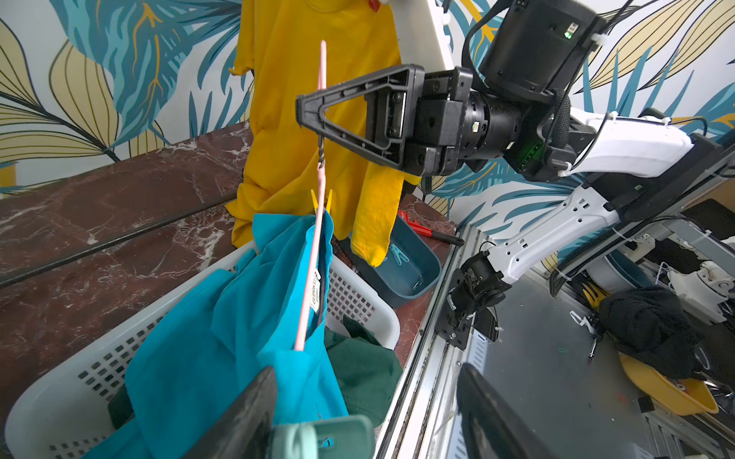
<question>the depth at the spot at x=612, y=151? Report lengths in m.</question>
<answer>0.292 meters</answer>
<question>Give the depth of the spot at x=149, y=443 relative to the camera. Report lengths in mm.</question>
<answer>237 millimeters</answer>
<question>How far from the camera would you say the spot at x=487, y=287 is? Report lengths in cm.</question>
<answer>48.7 centimeters</answer>
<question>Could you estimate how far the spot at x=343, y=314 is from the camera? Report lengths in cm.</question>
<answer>45.4 centimeters</answer>
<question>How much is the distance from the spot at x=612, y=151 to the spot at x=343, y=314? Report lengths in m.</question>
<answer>0.424 meters</answer>
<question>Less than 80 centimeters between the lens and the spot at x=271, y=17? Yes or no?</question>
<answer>Yes</answer>
